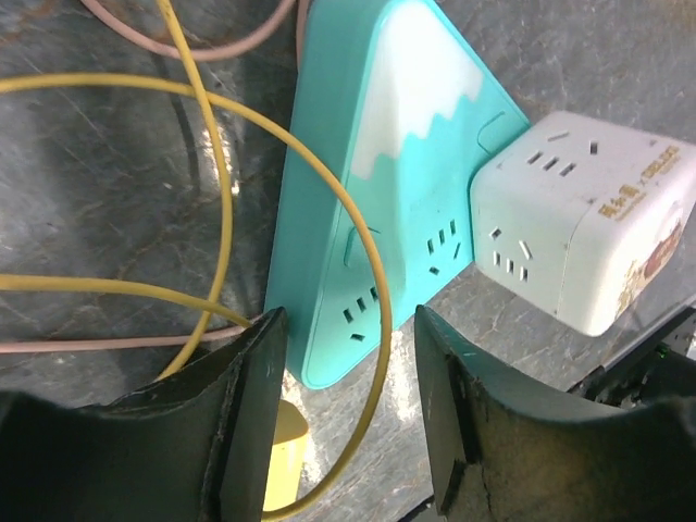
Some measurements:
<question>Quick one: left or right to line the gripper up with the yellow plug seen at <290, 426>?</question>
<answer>left</answer>
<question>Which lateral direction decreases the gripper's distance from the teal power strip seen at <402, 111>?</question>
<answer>right</answer>
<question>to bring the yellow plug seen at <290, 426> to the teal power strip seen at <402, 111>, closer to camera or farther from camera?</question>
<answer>closer</answer>
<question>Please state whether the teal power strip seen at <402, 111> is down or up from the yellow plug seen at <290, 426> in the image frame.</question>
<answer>up</answer>
